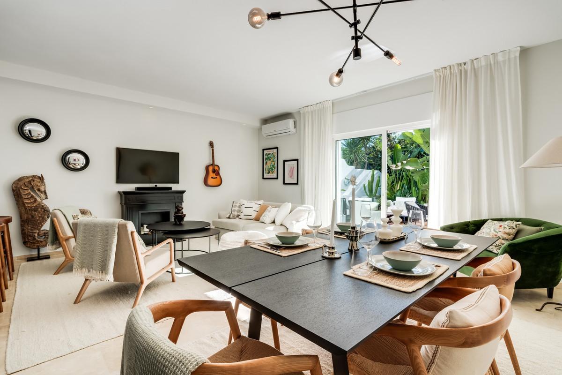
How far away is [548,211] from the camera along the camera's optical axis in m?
3.00

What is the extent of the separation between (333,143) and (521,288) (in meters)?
3.33

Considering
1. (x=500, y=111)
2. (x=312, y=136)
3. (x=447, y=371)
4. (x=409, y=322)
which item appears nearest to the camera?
(x=447, y=371)

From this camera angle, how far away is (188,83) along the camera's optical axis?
13.7 feet

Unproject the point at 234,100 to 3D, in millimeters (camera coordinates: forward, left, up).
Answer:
(4984, 839, 1573)

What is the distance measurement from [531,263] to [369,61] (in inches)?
104

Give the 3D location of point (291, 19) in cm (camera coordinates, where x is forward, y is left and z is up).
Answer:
(254, -9, 154)

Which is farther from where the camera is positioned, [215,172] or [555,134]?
[215,172]

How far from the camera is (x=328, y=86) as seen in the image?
4332 millimetres

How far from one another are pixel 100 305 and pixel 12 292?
1074mm

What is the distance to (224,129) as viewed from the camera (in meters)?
6.05

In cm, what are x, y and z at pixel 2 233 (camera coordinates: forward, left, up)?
(284, 286, -47)

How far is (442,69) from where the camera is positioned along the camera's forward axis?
143 inches

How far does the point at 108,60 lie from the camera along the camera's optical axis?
340cm

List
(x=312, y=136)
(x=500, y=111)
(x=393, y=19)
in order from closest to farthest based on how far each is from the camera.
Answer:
(x=393, y=19), (x=500, y=111), (x=312, y=136)

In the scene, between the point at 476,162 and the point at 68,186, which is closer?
the point at 476,162

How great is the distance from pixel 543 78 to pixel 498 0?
1.37 metres

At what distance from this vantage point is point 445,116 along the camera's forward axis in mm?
3648

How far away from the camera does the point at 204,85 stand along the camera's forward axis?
4.25m

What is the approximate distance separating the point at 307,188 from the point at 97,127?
3.76m

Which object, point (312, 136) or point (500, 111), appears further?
point (312, 136)

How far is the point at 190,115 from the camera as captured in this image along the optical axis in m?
5.55

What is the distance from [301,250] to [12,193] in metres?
4.44
